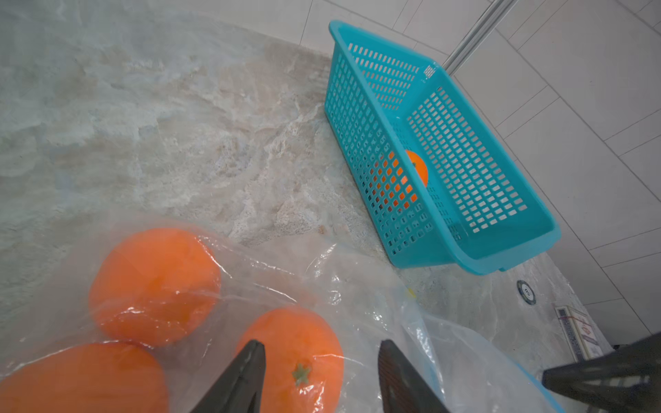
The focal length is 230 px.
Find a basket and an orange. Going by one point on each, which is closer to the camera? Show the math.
Basket: pixel (478, 221), depth ≈ 40.8 cm
Orange: pixel (155, 290), depth ≈ 15.0 cm
Compare the depths: 15.0 < 40.8
Closer: orange
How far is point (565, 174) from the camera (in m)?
0.51
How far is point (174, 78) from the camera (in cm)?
29.1
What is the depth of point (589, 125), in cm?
47.5
